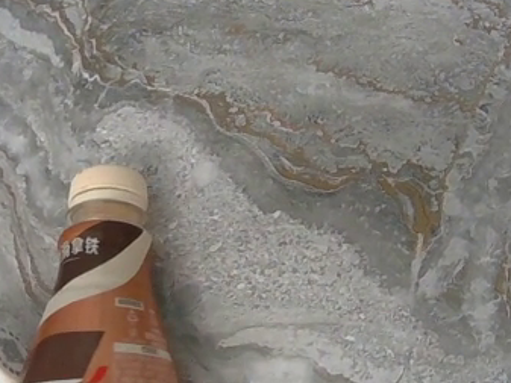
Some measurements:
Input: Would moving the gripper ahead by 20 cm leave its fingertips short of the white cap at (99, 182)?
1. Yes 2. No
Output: 2
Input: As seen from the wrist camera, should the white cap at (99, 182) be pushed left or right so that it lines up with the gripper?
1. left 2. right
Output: 2
